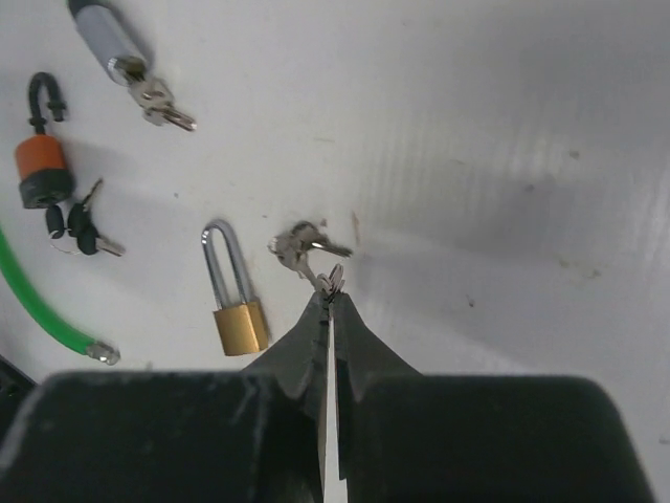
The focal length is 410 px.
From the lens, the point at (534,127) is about 0.13 meters away.
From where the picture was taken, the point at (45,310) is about 0.36 meters away.
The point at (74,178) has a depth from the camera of 0.29 meters.
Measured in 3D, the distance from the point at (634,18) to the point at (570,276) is 0.08 meters.
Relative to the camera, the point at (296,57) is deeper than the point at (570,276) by 0.04 meters.
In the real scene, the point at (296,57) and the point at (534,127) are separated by 0.10 meters, point to point.
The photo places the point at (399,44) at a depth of 0.15 meters.
